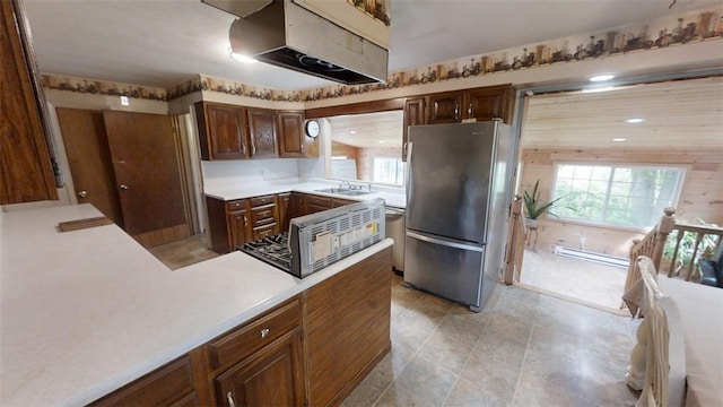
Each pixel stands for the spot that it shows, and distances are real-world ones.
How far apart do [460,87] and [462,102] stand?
16cm

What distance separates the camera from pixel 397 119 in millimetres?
4168

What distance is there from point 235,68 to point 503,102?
2.74m

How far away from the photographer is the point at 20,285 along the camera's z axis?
3.70 feet

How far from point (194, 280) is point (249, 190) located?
2885 mm

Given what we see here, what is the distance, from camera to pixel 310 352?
1.27 m

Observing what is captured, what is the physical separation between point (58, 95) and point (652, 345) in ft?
18.4

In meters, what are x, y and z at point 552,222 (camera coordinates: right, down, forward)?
(3.79, 0.37, 5.27)

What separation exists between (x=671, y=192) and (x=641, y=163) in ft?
2.03

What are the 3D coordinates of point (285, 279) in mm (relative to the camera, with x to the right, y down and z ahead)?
(-332, 332, 1158)

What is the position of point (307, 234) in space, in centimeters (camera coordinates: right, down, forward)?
(-24, 14, 119)

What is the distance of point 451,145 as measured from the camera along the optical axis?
7.54 ft

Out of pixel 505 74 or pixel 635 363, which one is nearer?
pixel 635 363

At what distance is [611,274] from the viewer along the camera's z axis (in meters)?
4.16

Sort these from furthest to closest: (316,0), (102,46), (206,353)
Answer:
1. (102,46)
2. (316,0)
3. (206,353)

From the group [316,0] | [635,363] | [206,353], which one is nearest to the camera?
[206,353]

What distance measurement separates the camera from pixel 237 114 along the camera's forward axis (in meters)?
3.45

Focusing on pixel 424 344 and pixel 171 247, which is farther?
pixel 171 247

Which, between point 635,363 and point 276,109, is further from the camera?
point 276,109

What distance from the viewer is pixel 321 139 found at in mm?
4285

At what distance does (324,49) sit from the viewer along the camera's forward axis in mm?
1143

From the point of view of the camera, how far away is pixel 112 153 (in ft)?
11.1

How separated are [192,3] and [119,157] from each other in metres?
2.87
